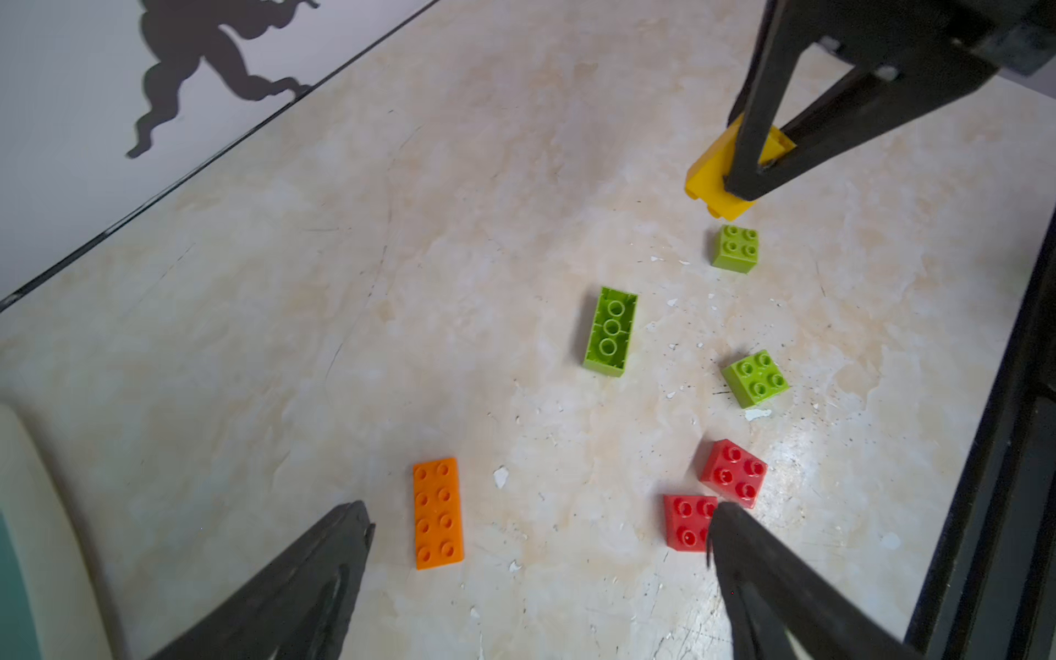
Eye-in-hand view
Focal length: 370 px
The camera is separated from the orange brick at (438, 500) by 10.4 in.
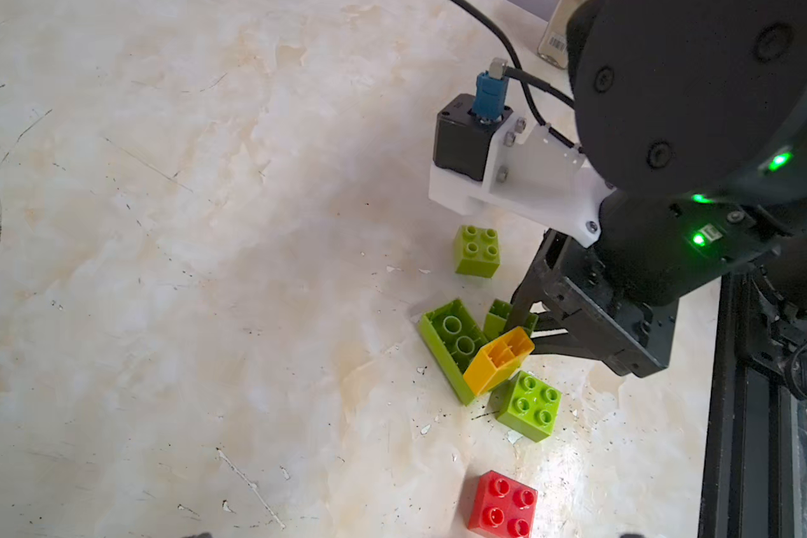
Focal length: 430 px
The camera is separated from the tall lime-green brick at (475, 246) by 13.0 in.
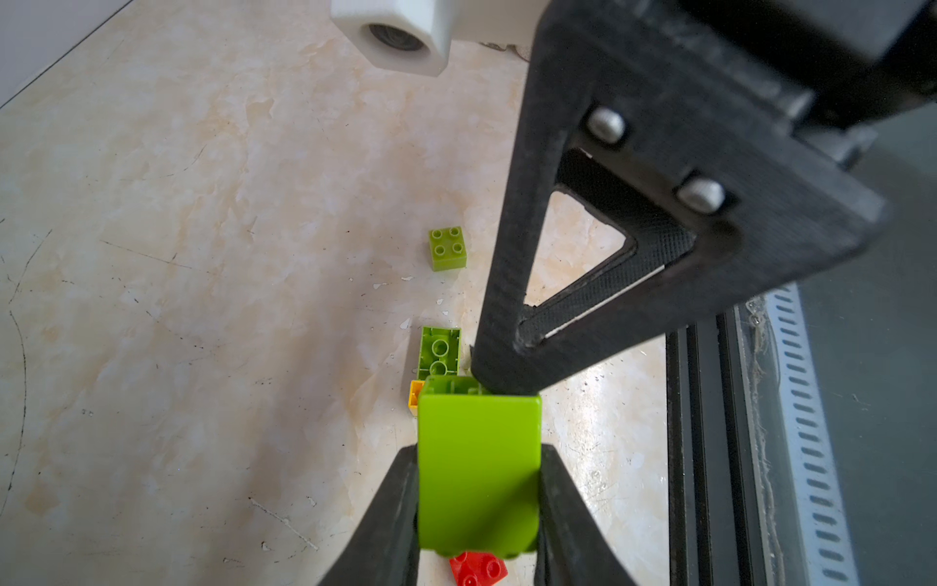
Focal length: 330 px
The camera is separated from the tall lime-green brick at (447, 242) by 11.8 in.
